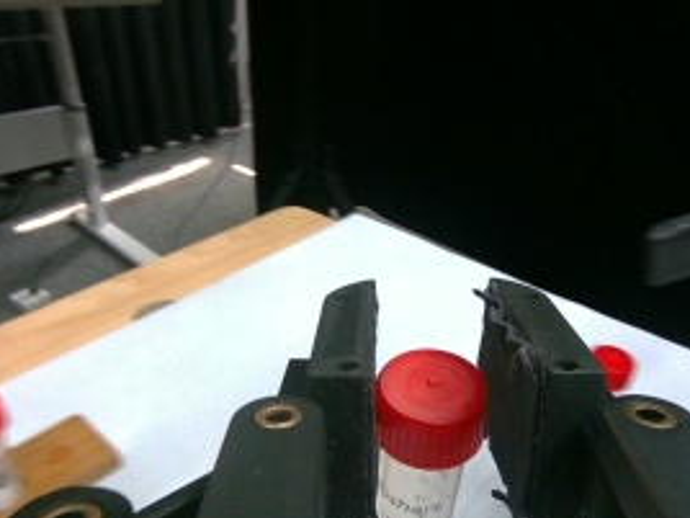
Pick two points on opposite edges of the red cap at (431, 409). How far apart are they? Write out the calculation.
Real size ≈ 1.8 cm
Edge pixels: (431, 351), (431, 467)
Apparent size = 467 - 351 = 116 px
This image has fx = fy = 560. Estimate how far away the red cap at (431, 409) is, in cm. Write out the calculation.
Depth = focal length · real size / apparent size = 560 · 1.8 / 116 = 8.7 cm
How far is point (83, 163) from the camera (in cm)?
160.5
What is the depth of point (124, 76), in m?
2.076
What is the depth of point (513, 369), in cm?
8.4
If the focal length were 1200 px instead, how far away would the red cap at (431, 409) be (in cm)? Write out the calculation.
Depth = focal length · real size / apparent size = 1200 · 1.8 / 116 = 18.6 cm
